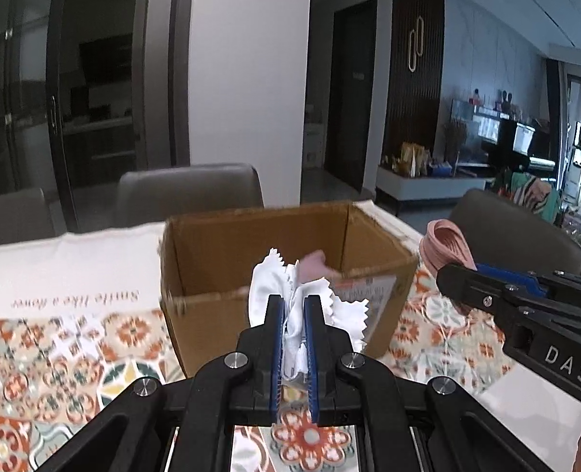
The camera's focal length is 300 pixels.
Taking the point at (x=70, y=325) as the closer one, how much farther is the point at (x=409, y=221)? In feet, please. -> Around 6.7 feet
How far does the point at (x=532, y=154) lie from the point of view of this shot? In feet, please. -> Around 9.7 feet
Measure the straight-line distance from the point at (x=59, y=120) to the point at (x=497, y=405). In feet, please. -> Around 6.1 feet
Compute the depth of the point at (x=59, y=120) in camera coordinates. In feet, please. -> Around 3.6 feet
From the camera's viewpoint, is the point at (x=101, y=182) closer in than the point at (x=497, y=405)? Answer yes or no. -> No
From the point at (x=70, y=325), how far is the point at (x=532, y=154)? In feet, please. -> Around 15.4 feet
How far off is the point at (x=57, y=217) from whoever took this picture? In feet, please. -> Around 4.3 feet
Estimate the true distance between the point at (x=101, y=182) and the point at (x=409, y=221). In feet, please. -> Around 10.5 feet
